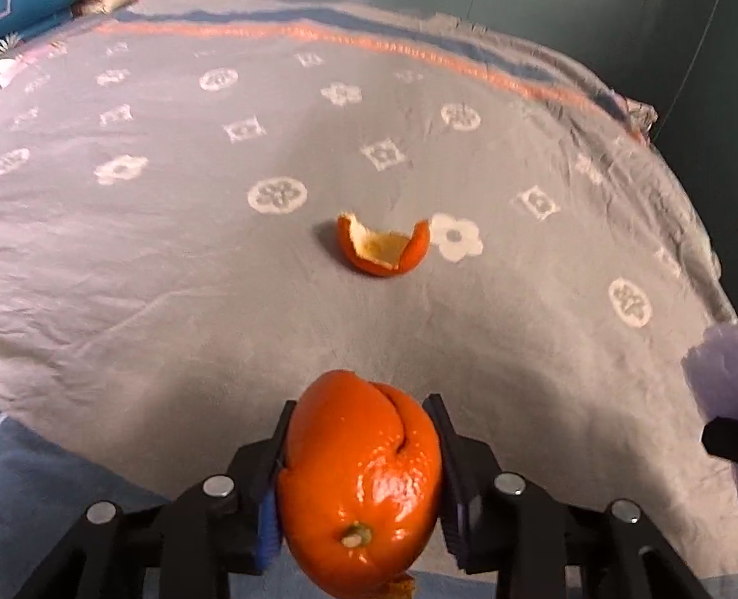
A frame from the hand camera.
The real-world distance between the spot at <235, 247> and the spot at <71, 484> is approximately seventeen centimetres.
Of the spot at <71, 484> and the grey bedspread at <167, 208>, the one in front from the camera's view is the spot at <71, 484>.
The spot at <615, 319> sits twenty-six centimetres from the camera.
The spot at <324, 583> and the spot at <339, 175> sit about twenty-nine centimetres from each other.
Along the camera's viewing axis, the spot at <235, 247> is twenty-four centimetres out.
